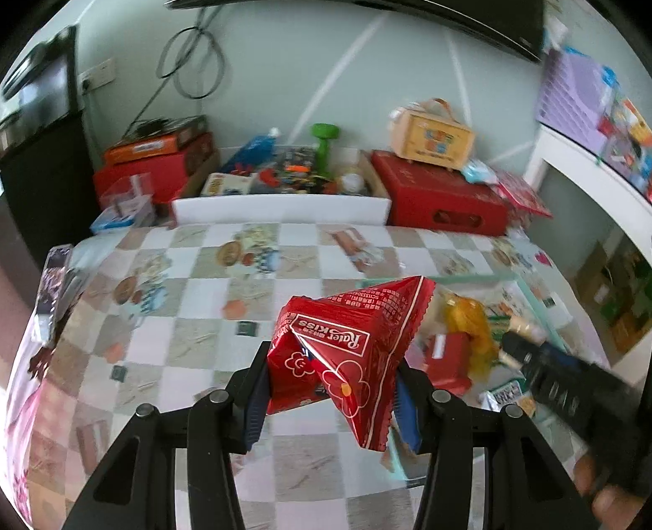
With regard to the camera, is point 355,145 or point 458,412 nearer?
point 458,412

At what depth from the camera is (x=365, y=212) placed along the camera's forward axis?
469mm

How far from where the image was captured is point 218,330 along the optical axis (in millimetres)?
273

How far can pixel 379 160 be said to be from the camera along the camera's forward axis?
0.62m

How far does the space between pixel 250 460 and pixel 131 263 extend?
0.35 m

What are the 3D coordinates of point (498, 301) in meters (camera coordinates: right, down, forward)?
(0.252, 0.049, 0.314)

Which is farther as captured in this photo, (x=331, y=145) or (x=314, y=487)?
(x=331, y=145)

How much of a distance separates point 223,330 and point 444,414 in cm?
26.4

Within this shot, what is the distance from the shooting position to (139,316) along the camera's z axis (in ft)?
0.88

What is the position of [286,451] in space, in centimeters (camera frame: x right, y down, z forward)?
(-3.6, 16.6, 18.5)

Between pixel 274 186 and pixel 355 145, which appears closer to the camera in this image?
pixel 274 186

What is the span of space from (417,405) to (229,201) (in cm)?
44.4

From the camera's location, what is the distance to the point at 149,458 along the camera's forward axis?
4.0cm

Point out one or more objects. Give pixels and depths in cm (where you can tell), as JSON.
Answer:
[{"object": "pale green wall", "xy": [286, 78], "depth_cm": 53.9}, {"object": "yellow carry-handle carton", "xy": [433, 140], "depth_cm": 57.7}, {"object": "white shelf", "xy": [579, 170]}, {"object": "wall socket", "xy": [98, 76]}, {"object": "green dumbbell", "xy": [322, 140], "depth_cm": 62.1}, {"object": "looped black cable", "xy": [194, 61]}]

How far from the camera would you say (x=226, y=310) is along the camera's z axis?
0.969 ft

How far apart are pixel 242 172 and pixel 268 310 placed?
1.377 ft

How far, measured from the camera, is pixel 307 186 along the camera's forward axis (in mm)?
590

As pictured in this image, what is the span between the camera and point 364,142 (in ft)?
2.21
